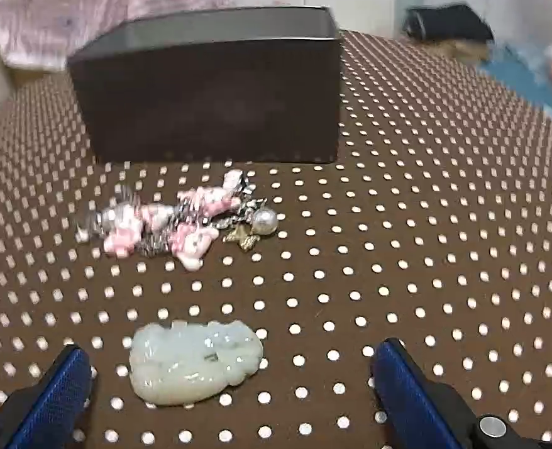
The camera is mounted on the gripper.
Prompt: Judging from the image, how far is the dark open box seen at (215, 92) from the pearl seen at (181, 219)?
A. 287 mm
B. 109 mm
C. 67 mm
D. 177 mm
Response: C

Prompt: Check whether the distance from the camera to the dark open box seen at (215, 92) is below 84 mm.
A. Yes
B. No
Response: B

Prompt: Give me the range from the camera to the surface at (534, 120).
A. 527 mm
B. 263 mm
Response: B

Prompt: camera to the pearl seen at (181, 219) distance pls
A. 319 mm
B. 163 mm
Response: B

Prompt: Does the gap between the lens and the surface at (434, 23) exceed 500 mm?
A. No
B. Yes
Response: B

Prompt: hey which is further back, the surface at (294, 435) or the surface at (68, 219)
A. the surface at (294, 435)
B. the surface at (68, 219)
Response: B

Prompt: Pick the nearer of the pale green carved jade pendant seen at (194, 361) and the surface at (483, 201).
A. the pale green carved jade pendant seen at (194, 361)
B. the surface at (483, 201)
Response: A

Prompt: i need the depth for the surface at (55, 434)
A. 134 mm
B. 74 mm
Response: B

